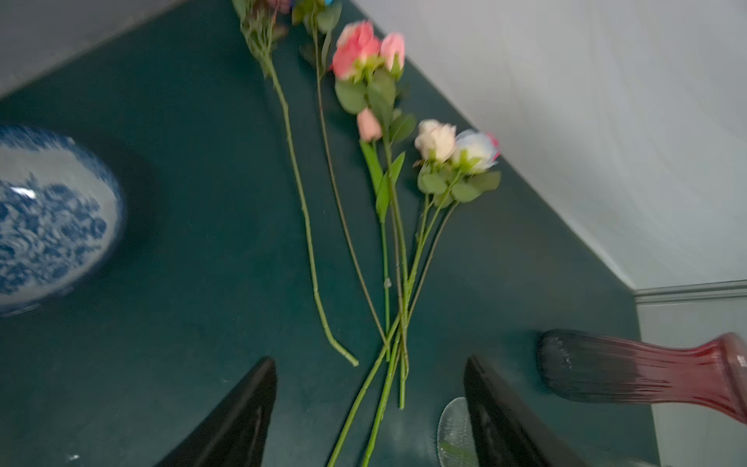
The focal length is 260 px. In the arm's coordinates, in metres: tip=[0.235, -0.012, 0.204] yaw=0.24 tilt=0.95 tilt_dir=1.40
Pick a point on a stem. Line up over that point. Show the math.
Stem: at (268, 62)
Where the gripper would land: (270, 350)
Error right in the image ≈ -0.047 m
Error up in the image ≈ 0.314 m
Image right, in the arm's axes = (cos(yaw), sin(yaw)) = (cos(0.24), sin(0.24)) = (0.971, 0.238)
Image up, in the arm's axes = (-sin(yaw), cos(yaw)) = (-0.238, 0.971)
Move = error right × image right + error up × image up = -0.047 × (0.971, 0.238) + 0.314 × (-0.238, 0.971) = (-0.120, 0.294) m
Goal = tip + move = (0.235, -0.012) + (-0.120, 0.294) = (0.115, 0.282) m
Distance to move = √((-0.120)² + 0.294²) = 0.318 m
Lined up already (within 0.02 m)? 0.318 ≥ 0.02, so no
